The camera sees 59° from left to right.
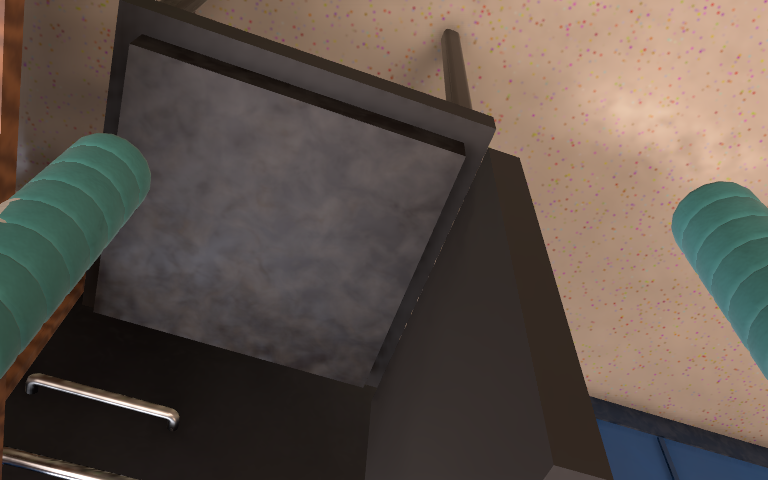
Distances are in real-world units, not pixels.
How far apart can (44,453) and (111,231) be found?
115.4cm

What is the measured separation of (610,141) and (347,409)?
29.55 inches

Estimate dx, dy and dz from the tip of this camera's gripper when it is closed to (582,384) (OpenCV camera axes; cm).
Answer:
(13.7, 8.6, 34.6)

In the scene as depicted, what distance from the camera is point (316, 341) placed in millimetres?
961

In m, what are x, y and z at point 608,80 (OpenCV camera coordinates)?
(0.422, -0.300, 1.269)

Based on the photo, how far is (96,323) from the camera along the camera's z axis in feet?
4.386

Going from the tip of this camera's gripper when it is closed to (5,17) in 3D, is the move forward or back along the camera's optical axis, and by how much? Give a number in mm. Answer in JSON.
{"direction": "forward", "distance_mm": 379}

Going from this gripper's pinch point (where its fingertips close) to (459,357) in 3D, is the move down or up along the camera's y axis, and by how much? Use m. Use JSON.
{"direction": "down", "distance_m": 0.097}

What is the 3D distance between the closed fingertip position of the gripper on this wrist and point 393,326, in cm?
86.9

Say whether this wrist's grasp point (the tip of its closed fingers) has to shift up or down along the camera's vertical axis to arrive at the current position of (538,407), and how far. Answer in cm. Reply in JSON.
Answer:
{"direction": "down", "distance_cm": 9.5}

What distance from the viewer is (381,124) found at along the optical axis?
794mm

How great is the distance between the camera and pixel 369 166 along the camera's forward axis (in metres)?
0.812

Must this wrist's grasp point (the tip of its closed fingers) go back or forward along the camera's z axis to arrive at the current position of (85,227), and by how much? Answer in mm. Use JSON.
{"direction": "back", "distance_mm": 37}

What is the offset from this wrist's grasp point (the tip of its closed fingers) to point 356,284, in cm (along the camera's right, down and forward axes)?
(-4.0, 4.4, 77.6)

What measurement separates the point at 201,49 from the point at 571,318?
1.093 meters

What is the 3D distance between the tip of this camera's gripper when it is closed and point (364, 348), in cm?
84.7

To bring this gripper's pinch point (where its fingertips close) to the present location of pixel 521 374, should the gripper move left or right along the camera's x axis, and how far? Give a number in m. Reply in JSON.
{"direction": "right", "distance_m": 0.097}

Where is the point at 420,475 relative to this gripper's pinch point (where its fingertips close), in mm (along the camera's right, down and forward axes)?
(33, 213, 527)

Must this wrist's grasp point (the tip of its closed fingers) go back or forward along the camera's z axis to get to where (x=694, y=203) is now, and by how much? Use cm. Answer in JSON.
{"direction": "back", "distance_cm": 2.2}

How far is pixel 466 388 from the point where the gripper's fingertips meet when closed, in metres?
0.491
